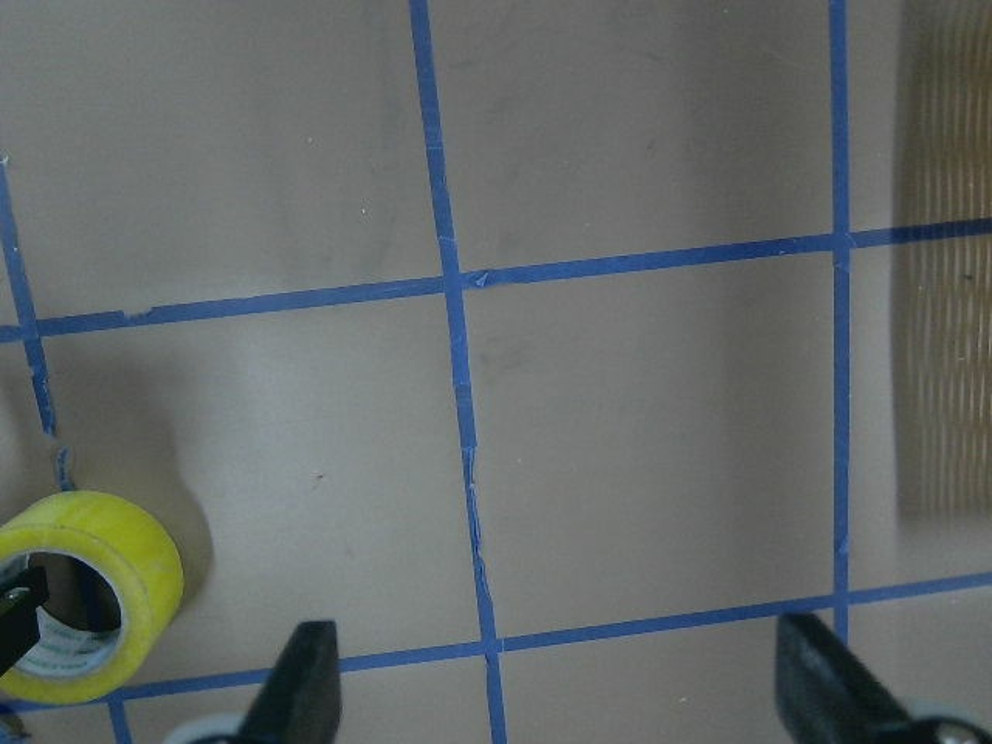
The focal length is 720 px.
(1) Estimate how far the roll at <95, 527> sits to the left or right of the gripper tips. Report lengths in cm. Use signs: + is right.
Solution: -23.7
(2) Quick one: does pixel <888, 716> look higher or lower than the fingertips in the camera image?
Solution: lower
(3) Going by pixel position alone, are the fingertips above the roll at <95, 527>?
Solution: no
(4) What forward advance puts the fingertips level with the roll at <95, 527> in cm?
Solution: 23.0
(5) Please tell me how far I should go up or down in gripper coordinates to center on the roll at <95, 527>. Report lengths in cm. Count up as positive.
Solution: -5.2
